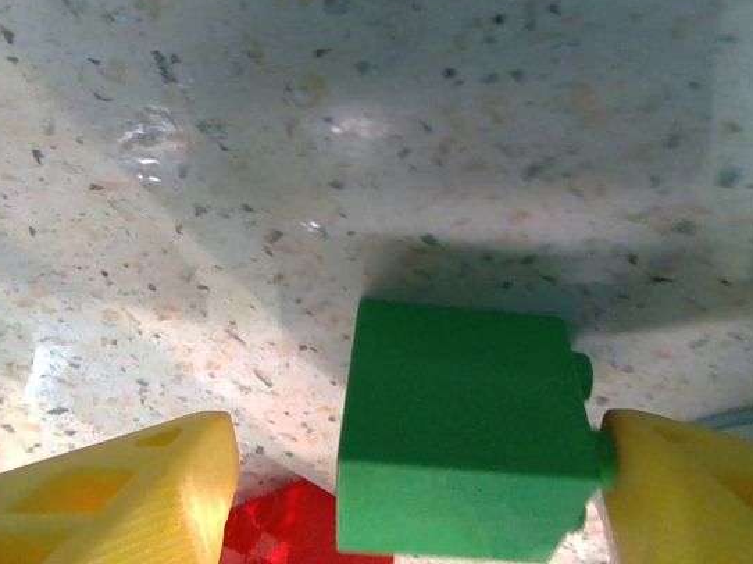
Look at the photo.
1. If I tell someone standing where the camera is to look right of the loose green brick at (456,417) to find the red brick at (275,524), is that correct advice?
no
2. Looking at this photo, which side of the red brick at (275,524) holds the loose green brick at (456,417), left or right?
right
